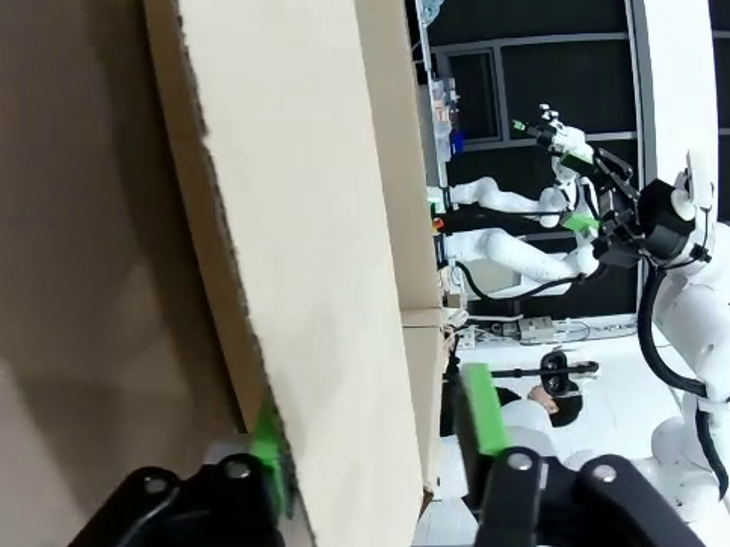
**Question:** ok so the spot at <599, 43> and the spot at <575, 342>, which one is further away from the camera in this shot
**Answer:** the spot at <575, 342>

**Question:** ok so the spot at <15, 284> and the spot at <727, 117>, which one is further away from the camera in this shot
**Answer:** the spot at <727, 117>

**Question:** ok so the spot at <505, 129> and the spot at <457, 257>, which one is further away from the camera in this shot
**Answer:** the spot at <505, 129>

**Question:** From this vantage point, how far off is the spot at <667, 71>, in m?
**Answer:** ~3.88 meters

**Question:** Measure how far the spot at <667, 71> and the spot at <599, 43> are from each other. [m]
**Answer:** ~0.63 meters

